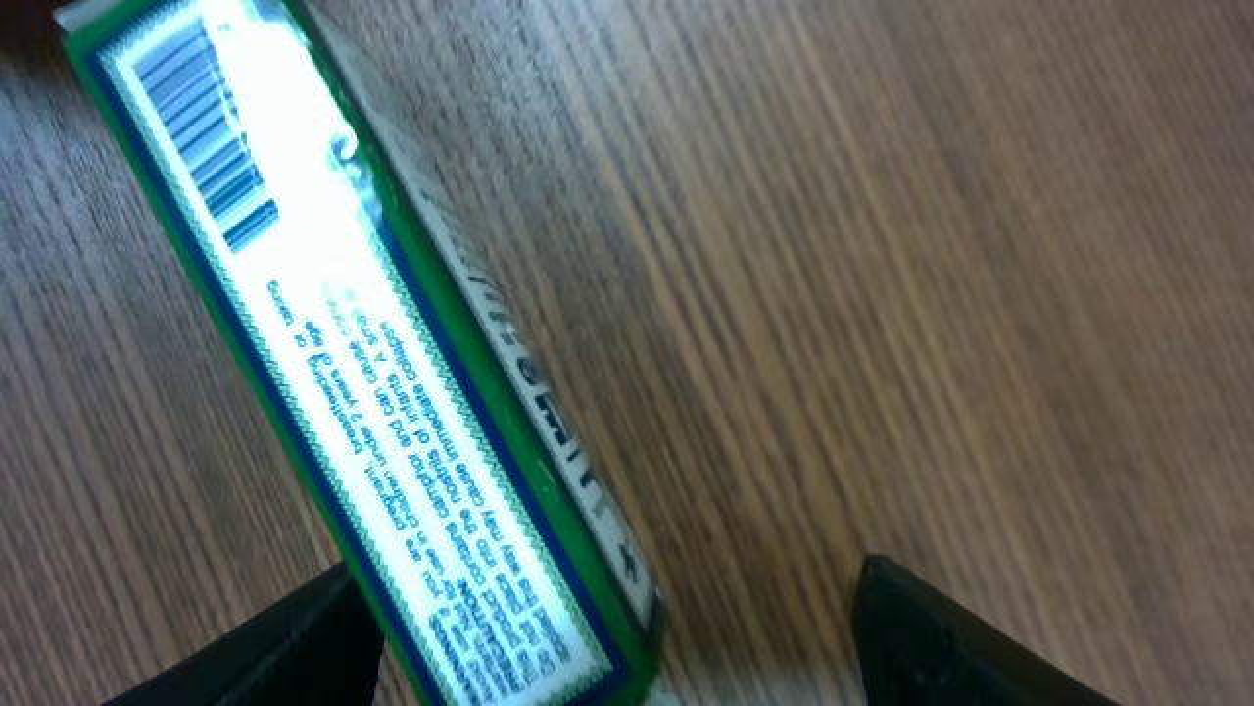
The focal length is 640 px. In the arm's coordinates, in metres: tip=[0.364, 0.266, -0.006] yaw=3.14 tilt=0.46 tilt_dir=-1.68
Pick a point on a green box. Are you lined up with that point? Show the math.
Green box: at (353, 336)
Where the gripper would land: (619, 584)
Gap right in the image ≈ -0.029 m
Gap up in the image ≈ 0.035 m
Image right, in the arm's axes = (cos(yaw), sin(yaw)) = (cos(3.14), sin(3.14)) = (-1.000, 0.002)
Image up, in the arm's axes = (-sin(yaw), cos(yaw)) = (-0.002, -1.000)
Move = gap right × image right + gap up × image up = -0.029 × (-1.000, 0.002) + 0.035 × (-0.002, -1.000) = (0.029, -0.035) m
Goal = tip + move = (0.364, 0.266) + (0.029, -0.035) = (0.393, 0.231) m
Distance to move = √(0.029² + (-0.035)²) = 0.045 m
Lined up (within 0.02 m)? 0.045 ≥ 0.02, so no
